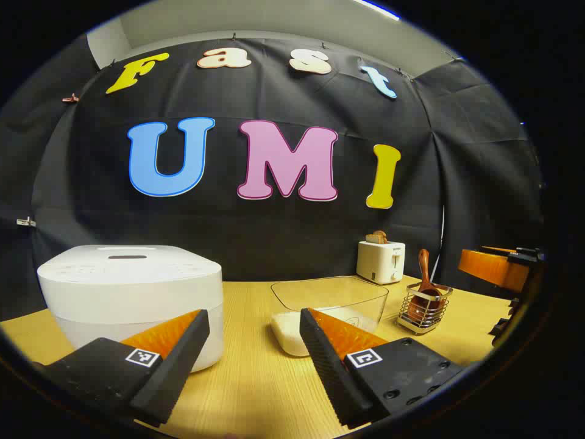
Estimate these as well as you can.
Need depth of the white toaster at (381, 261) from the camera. 66.9 cm
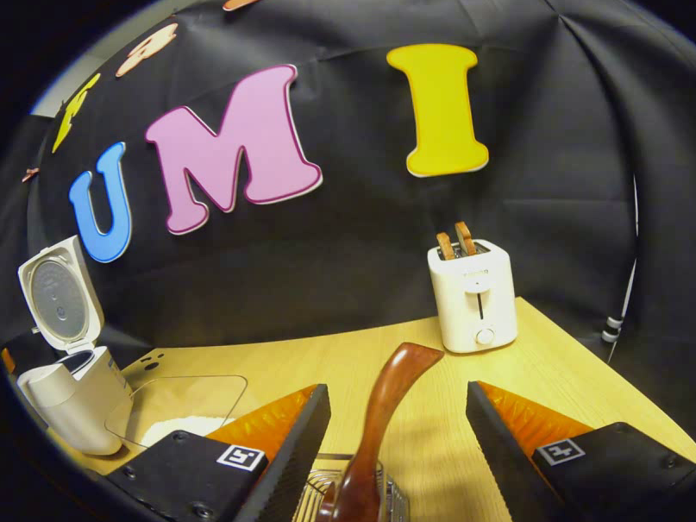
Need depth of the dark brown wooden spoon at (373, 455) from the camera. 13.2 cm
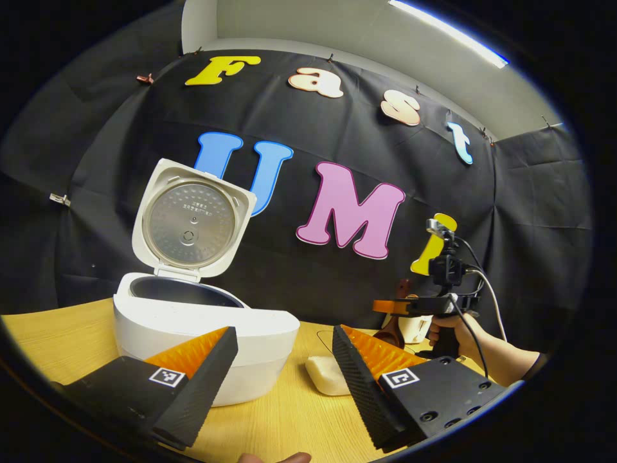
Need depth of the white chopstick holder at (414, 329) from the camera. 65.6 cm
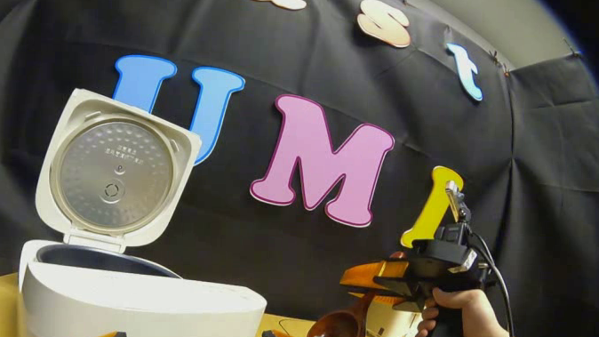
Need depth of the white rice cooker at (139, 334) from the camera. 13.4 cm
